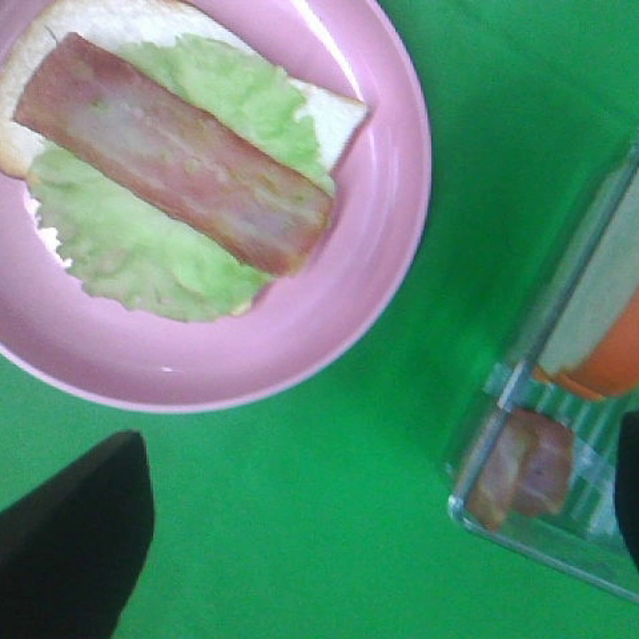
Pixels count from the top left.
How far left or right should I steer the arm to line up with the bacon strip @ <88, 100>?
Around 10.7 centimetres to the left.
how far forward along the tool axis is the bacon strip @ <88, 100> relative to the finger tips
Close to 17.2 centimetres.
